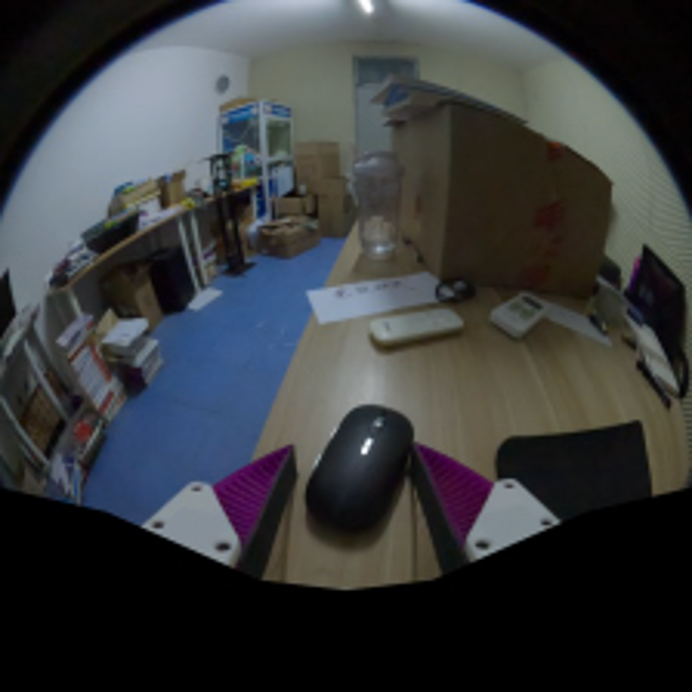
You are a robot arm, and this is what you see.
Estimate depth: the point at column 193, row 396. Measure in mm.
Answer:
1160 millimetres
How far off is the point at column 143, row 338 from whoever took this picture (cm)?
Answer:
118.0 centimetres
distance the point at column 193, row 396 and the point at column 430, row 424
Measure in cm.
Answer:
126.6 centimetres
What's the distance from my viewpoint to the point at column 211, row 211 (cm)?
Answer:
225.2 centimetres
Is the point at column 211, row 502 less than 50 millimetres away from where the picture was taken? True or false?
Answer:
False
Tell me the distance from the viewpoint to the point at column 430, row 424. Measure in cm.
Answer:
22.0 centimetres
